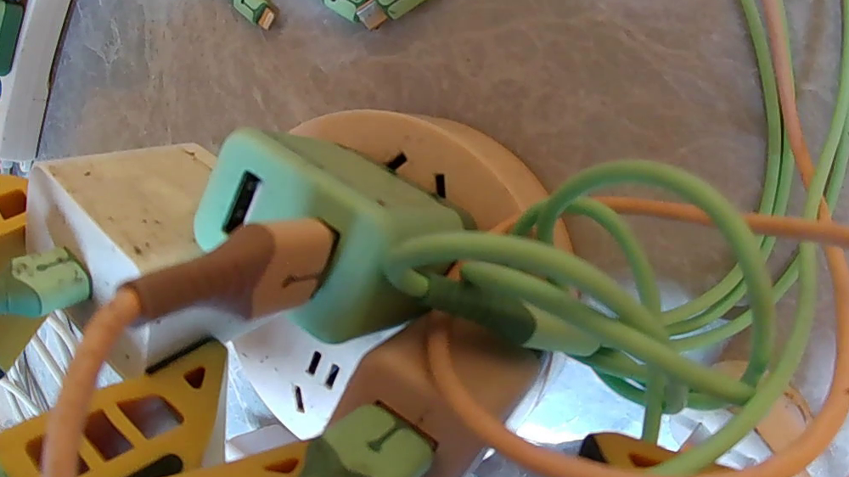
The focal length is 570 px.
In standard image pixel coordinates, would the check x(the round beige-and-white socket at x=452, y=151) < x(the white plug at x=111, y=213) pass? no
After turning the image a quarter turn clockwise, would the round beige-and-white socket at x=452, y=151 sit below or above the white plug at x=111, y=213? below
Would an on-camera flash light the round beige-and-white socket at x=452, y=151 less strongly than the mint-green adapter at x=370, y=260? yes
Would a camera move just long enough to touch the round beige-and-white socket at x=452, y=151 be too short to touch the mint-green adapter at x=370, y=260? no
